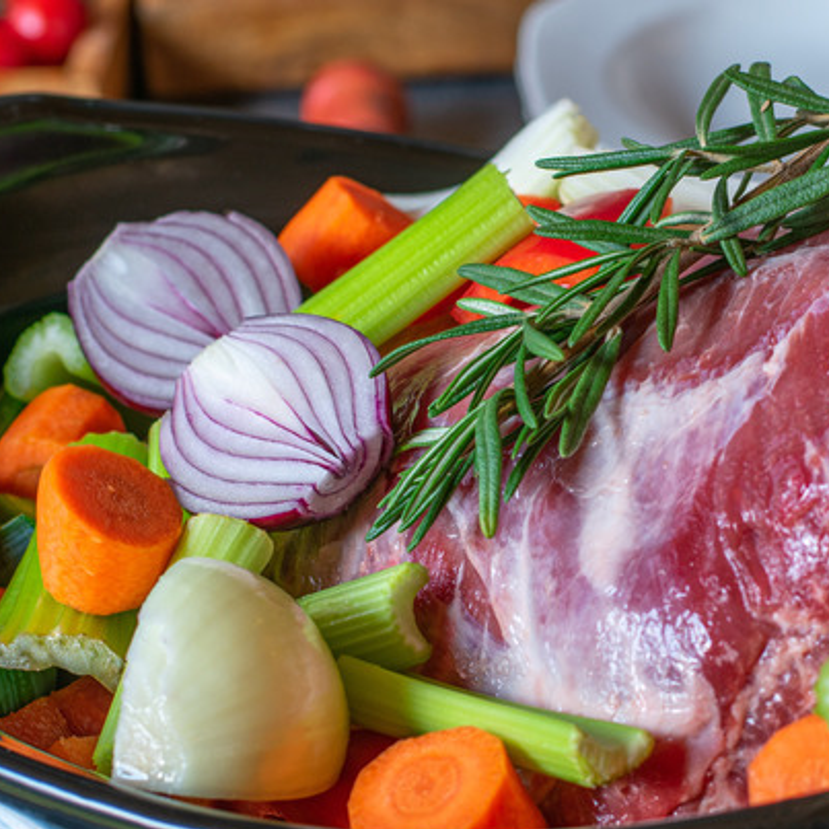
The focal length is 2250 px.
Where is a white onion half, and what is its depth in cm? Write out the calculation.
Position in the image: (227, 692)
Endpoints: (165, 572), (284, 799)
Apparent size = sqrt((284 - 165)^2 + (799 - 572)^2) = 256 px
True size: about 5.2 cm
Distance = focal length * true size / apparent size = 2250 * 5.2 / 256 = 45.7 cm
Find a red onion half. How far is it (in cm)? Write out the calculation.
Position in the image: (173, 297)
Endpoints: (85, 350), (272, 237)
Apparent size = sqrt((272 - 85)^2 + (350 - 237)^2) = 218 px
True size: about 5.7 cm
Distance = focal length * true size / apparent size = 2250 * 5.7 / 218 = 58.8 cm
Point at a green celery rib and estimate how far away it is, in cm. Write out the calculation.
Position in the image: (500, 718)
Endpoints: (344, 681), (640, 760)
Apparent size = sqrt((640 - 344)^2 + (760 - 681)^2) = 306 px
True size: about 6.4 cm
Distance = focal length * true size / apparent size = 2250 * 6.4 / 306 = 47.1 cm
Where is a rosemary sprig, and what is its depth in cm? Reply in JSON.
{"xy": [640, 274], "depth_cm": 49.5}
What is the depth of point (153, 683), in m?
0.459
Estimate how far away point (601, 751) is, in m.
0.461
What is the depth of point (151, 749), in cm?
45.8
